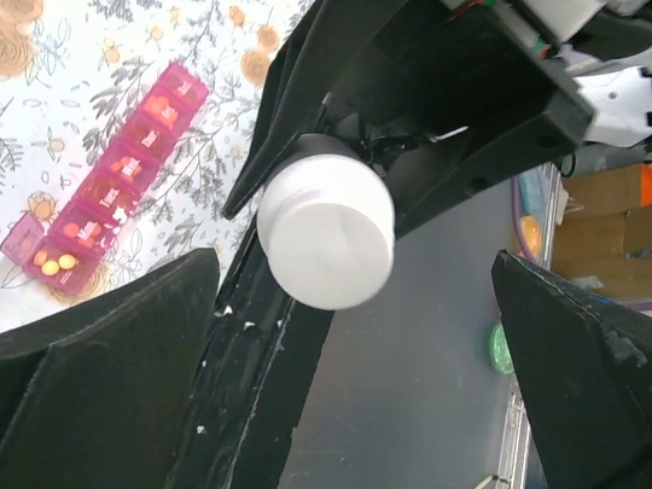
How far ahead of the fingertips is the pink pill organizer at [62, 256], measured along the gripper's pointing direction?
About 9.8 centimeters
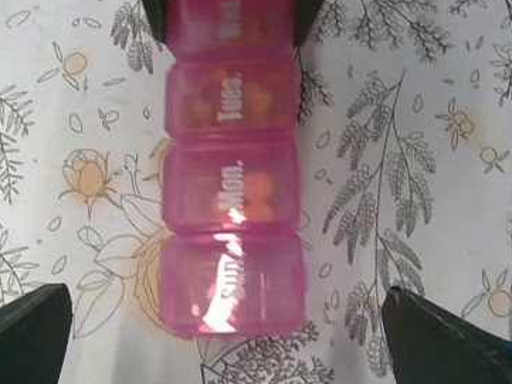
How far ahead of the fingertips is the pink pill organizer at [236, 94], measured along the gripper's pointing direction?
About 5.7 centimeters
